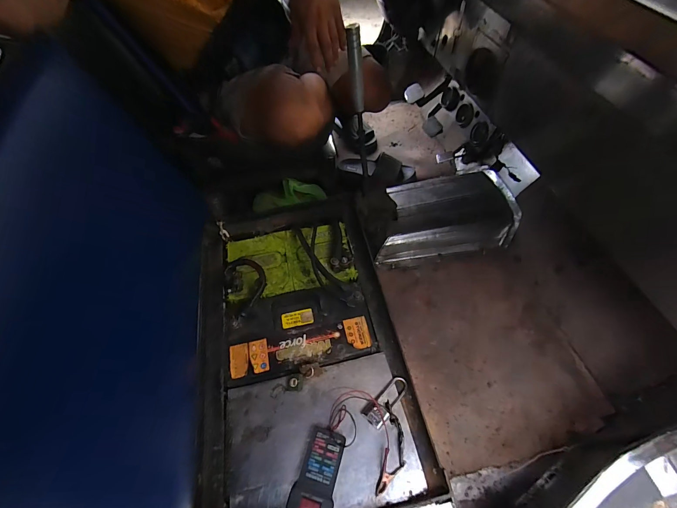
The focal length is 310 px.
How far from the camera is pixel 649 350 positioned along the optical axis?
2.063ft

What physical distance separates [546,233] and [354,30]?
0.70m

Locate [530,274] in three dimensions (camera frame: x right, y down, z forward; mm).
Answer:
(528, 57, 866)

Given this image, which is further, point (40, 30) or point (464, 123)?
point (464, 123)

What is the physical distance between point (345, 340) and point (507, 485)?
0.46 meters

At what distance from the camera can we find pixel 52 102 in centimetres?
41.6

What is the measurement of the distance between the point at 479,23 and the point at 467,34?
47mm

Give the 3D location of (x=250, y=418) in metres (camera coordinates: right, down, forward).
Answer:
(-0.157, 0.293, 0.558)

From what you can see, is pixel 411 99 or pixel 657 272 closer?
pixel 657 272

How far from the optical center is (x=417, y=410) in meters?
0.56

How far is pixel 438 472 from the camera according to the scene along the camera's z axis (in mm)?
505

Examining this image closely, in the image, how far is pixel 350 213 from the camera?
79.1 centimetres

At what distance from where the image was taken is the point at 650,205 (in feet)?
2.01

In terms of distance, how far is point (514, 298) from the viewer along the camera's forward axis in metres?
0.85

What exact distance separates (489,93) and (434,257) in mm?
443

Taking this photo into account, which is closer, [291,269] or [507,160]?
[291,269]

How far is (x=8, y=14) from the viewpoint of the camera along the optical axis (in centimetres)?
40.6

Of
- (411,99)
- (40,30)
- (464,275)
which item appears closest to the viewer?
(40,30)

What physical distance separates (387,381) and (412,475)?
14.5cm

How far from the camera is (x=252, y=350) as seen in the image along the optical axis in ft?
2.03

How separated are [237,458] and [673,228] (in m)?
0.87

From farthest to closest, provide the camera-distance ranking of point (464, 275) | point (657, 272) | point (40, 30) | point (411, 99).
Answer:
point (411, 99), point (464, 275), point (657, 272), point (40, 30)

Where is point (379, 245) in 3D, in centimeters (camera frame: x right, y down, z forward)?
(12.3, -2.5, 93.8)
